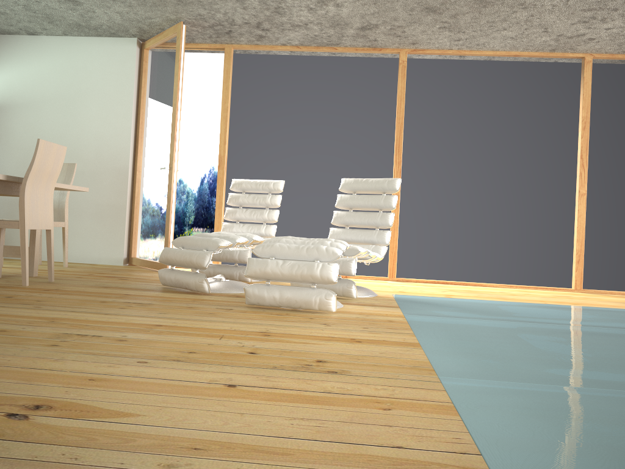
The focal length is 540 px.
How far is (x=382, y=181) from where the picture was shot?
4603mm

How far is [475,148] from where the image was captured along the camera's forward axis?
564 centimetres

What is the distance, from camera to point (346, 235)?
455 cm

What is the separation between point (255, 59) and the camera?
19.2 feet

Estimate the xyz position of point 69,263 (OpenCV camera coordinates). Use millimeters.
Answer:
(-2553, 476, 5694)

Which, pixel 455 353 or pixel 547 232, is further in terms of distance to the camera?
pixel 547 232

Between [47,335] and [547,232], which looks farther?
[547,232]

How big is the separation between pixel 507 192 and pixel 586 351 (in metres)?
3.33

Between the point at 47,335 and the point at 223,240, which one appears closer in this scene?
the point at 47,335

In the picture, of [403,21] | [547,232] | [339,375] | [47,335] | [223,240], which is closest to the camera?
[339,375]

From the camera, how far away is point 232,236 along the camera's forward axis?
3.97 metres

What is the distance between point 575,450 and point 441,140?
4654 millimetres

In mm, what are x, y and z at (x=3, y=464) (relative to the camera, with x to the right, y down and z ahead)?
(-605, 481, 1059)

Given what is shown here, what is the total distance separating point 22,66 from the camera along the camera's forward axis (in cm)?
592

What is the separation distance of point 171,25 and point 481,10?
2.96 m

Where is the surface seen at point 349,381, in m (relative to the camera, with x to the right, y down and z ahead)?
(0.12, 0.54, 1.78)

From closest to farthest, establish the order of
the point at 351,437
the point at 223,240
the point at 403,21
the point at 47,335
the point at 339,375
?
the point at 351,437 < the point at 339,375 < the point at 47,335 < the point at 223,240 < the point at 403,21

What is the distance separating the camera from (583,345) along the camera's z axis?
262 cm

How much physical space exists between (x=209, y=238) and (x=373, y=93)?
2739 mm

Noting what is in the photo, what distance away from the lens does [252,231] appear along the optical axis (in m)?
5.22

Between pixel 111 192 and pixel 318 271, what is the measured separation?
11.4 feet

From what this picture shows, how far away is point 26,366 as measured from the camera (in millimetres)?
1752

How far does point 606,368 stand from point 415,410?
1099mm
